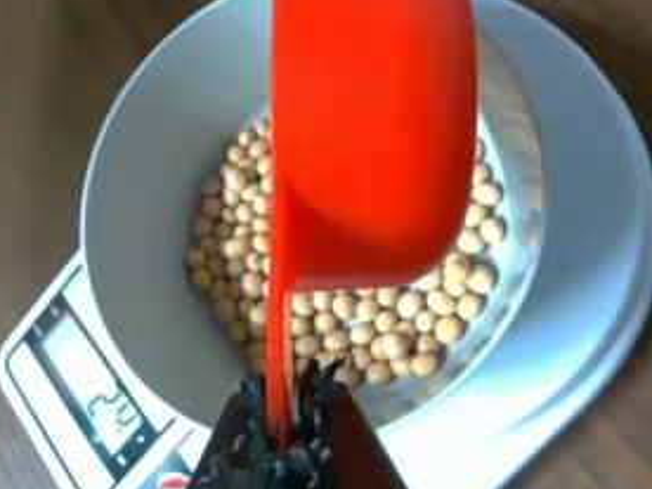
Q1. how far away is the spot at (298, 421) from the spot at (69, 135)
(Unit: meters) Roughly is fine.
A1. That's roughly 0.26m.

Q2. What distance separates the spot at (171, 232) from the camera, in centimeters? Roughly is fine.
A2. That's 23cm.

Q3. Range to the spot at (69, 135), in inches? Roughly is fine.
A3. Its depth is about 13in.

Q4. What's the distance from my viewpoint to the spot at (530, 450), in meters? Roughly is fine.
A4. That's 0.22m.

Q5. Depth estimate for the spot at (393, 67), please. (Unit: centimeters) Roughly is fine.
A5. Around 10cm.

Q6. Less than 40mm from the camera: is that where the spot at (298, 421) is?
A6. No.

